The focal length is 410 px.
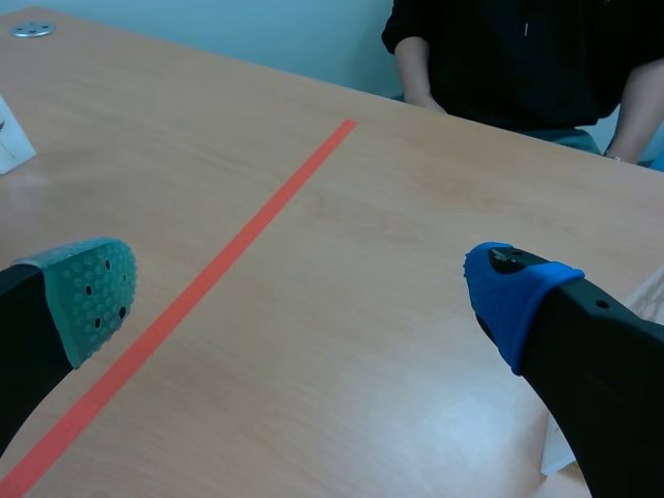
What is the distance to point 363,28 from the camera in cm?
109.2

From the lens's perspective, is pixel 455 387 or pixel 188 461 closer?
pixel 188 461

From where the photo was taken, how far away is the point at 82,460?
11.06 inches

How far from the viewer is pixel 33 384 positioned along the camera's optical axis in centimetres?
8.5

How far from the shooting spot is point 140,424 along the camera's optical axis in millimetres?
300

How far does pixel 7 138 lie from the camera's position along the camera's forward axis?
0.48 m

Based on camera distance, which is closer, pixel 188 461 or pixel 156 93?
pixel 188 461

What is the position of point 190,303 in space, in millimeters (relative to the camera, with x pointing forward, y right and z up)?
(375, -137, -52)

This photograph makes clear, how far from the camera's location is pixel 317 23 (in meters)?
1.06

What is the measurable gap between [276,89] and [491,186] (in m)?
0.38

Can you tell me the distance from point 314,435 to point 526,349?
24.7 cm

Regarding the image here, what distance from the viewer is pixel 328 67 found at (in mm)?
1154

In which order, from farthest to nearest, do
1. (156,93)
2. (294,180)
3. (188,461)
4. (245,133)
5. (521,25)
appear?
(521,25), (156,93), (245,133), (294,180), (188,461)

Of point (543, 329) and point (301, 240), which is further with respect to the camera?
point (301, 240)

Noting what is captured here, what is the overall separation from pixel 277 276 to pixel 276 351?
8.2 cm

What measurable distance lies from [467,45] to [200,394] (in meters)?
0.74

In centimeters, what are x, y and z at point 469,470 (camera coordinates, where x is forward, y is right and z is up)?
(29.1, 9.5, -16.2)

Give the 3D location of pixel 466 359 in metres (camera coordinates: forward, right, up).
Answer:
(0.352, 0.111, -0.098)

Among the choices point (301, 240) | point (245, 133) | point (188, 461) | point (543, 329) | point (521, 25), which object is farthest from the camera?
point (521, 25)

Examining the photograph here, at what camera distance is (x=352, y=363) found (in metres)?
0.34

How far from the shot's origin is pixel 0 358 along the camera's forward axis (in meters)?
0.08

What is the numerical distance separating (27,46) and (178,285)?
2.209ft

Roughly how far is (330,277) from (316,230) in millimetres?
67
